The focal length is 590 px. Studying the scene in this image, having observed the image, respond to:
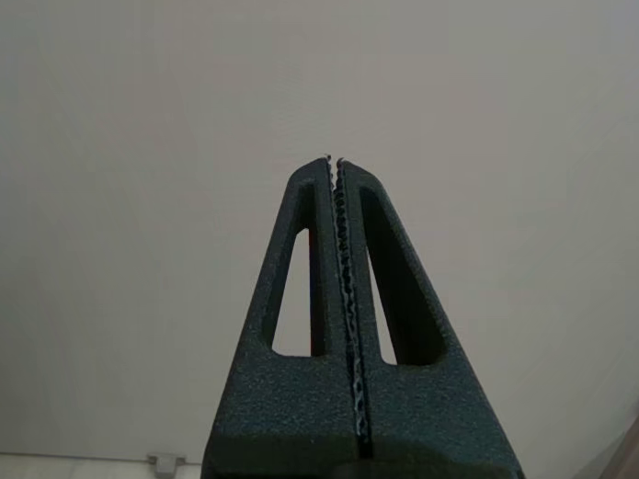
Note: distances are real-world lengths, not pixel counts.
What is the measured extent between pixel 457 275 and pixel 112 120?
35.9cm

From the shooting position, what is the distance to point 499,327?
0.646 metres

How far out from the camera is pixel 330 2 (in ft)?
1.402

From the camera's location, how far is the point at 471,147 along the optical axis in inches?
19.81

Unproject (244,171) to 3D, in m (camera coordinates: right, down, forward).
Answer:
(-0.067, -0.061, 0.521)

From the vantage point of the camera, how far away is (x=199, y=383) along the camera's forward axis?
72.4 cm

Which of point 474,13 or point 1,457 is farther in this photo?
point 1,457

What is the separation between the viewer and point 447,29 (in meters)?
0.440

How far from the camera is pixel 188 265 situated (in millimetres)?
597

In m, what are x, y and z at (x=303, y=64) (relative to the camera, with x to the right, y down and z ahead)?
(-0.012, -0.138, 0.458)

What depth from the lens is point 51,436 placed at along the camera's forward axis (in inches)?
32.05

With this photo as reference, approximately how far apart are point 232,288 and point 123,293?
0.120 meters

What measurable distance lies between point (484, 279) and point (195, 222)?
291 millimetres

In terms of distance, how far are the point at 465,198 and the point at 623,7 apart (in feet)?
0.624

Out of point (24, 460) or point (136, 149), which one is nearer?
point (136, 149)

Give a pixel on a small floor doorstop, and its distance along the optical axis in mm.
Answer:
(165, 463), 817 mm

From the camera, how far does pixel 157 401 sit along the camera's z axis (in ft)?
2.461
